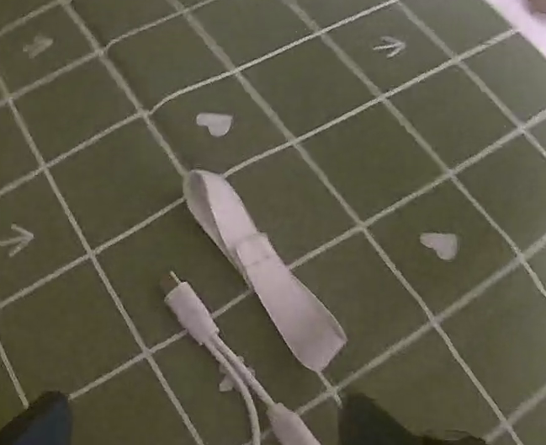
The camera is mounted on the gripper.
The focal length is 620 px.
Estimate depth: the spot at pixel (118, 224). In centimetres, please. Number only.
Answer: 25.1
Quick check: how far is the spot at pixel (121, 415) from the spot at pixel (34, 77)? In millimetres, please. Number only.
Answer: 169
